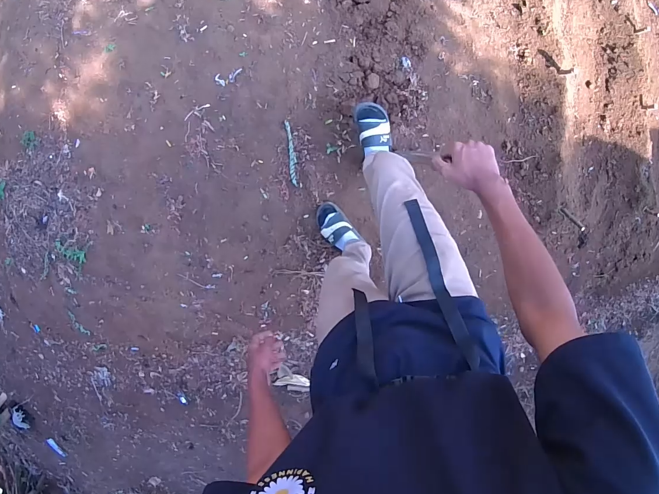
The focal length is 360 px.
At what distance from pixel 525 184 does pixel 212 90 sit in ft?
4.233

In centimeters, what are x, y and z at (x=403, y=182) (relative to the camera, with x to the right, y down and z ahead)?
(14.0, -12.3, 66.4)

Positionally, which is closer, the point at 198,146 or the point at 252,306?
the point at 198,146

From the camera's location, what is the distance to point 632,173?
1.199 m

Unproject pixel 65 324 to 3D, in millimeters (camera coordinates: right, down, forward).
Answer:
(-1445, 434, 1537)

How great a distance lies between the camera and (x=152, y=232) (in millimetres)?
1347

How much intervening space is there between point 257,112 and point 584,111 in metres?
1.440

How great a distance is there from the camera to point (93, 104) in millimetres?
1146

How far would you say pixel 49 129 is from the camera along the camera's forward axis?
1184mm

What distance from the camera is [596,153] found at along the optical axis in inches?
50.41

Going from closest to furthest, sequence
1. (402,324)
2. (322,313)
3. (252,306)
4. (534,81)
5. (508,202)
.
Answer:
(508,202) → (402,324) → (322,313) → (534,81) → (252,306)

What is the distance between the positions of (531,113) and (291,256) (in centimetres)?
115.7

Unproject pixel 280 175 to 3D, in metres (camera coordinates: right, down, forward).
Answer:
(-0.191, -0.274, 1.356)

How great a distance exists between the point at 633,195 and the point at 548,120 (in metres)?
0.620

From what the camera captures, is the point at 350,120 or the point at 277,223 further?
the point at 277,223

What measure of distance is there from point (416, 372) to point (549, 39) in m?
1.405

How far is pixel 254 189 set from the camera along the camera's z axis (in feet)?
4.466

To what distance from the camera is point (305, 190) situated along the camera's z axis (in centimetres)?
138.0

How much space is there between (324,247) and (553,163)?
999mm

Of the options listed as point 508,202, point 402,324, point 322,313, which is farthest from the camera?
point 322,313

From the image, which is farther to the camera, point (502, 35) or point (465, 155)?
point (502, 35)

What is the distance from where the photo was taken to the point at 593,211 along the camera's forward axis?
1314mm

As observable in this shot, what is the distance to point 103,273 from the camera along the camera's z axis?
137.2cm
